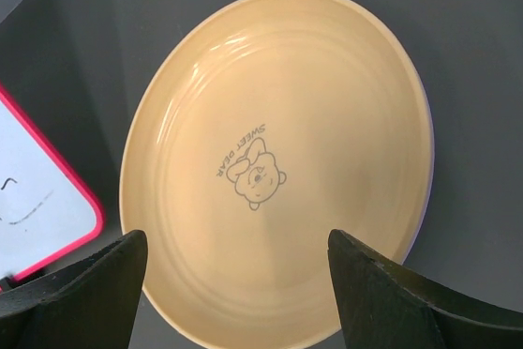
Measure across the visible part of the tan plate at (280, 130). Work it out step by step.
True size ≈ 19.0 cm
Edges: (151, 300), (396, 40)
Size in the image = sqrt((396 - 151)^2 + (300 - 40)^2) = 357 px
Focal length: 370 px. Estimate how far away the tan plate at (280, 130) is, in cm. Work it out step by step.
Depth = focal length * true size / size in the image = 370 * 19.0 / 357 = 19.7 cm
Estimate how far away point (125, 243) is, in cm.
12.2
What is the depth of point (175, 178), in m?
0.253
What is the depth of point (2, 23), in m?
0.447
